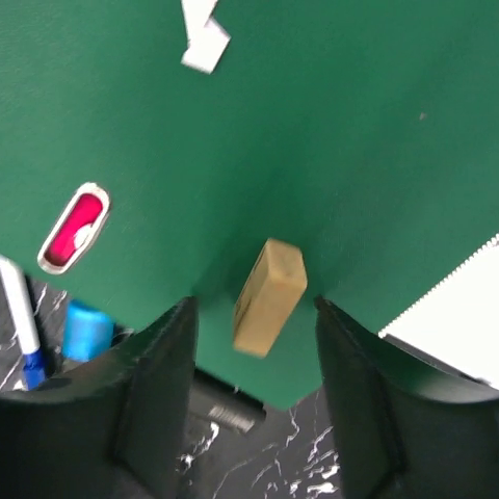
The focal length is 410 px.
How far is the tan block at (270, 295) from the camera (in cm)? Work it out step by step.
Real span ≈ 3.9 cm
Endpoints: (242, 352), (295, 247)
Span in pixels = √((295 - 242)² + (352 - 247)²) = 118 px
Depth = focal length · real span / span in pixels = 410 · 3.9 / 118 = 13.6 cm
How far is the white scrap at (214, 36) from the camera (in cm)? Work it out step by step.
Real span ≈ 1.1 cm
Endpoints: (187, 36), (229, 36)
Span in pixels = 229 - 187 = 42 px
Depth = focal length · real span / span in pixels = 410 · 1.1 / 42 = 10.7 cm
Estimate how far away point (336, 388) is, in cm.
11.0
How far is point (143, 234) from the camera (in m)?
0.14
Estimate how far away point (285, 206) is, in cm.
13.4
